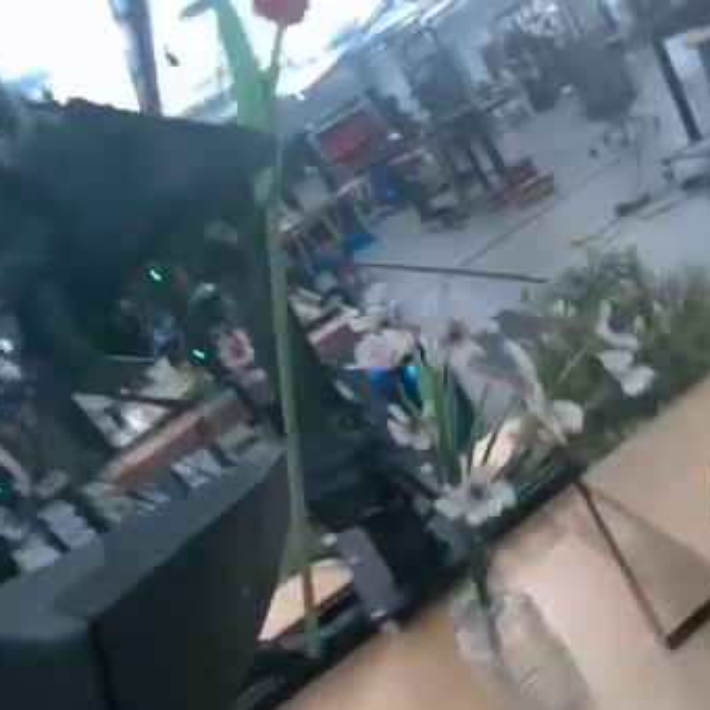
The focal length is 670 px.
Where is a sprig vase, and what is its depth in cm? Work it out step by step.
Position in the image: (504, 638)
Endpoints: (487, 681), (551, 627)
Size in the image = √((551 - 487)² + (681 - 627)²) = 84 px
Actual size ≈ 5.3 cm
Depth = focal length · actual size / size in the image = 670 · 5.3 / 84 = 42.3 cm
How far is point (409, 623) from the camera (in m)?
0.608
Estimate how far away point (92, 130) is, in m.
0.284
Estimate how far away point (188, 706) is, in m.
0.076
